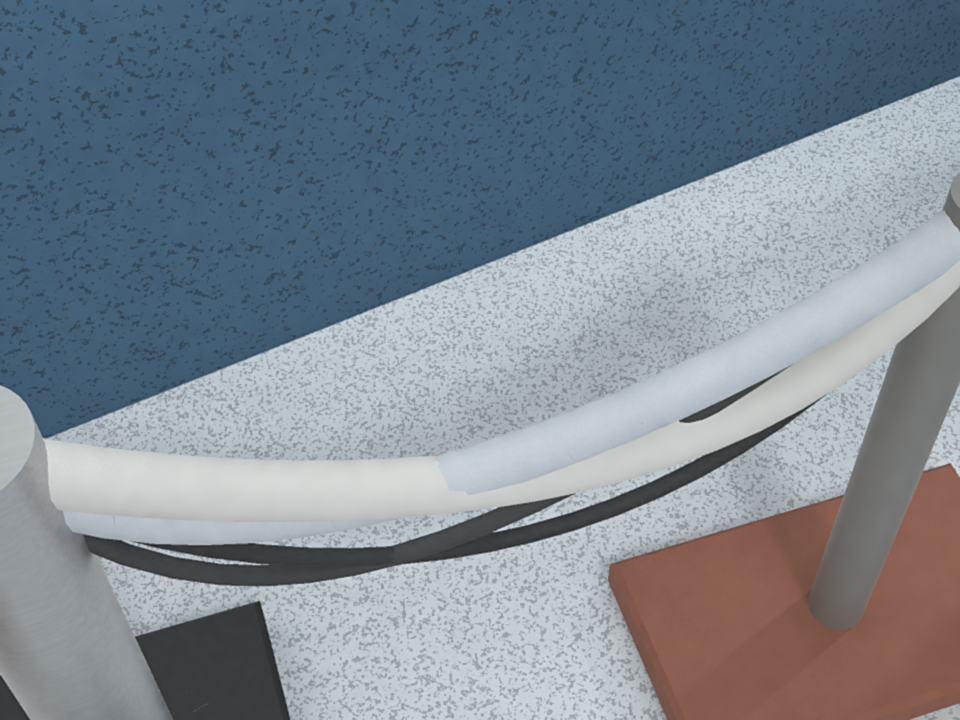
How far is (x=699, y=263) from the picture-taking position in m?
0.55

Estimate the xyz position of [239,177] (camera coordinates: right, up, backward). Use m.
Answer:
(-0.116, 0.088, -0.685)

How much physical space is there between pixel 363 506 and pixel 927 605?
0.22 m

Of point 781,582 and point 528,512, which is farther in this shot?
point 781,582

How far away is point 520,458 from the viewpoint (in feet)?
1.03

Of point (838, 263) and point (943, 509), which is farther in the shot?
point (838, 263)

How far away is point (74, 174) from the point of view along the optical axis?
25.06 inches

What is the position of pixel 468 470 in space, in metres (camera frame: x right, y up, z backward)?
(-0.003, -0.024, -0.313)

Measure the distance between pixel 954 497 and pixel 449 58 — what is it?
34.4 centimetres

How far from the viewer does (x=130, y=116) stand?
628mm

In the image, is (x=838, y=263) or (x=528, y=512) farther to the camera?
(x=838, y=263)

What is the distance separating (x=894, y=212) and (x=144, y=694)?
364mm

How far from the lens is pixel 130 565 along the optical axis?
30.0cm

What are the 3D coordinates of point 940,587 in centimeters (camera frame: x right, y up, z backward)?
(14.5, -7.2, -44.6)

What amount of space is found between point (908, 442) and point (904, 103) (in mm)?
289

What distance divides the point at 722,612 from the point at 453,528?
0.14 meters

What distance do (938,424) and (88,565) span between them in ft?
0.68

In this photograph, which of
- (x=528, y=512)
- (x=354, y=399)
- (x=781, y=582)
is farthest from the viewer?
(x=354, y=399)

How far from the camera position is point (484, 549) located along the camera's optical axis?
13.50 inches

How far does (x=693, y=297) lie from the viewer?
0.54 meters

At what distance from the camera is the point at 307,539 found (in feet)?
1.57

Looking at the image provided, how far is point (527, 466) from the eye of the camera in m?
0.31

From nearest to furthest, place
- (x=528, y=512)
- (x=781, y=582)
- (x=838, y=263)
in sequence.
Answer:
(x=528, y=512) < (x=781, y=582) < (x=838, y=263)
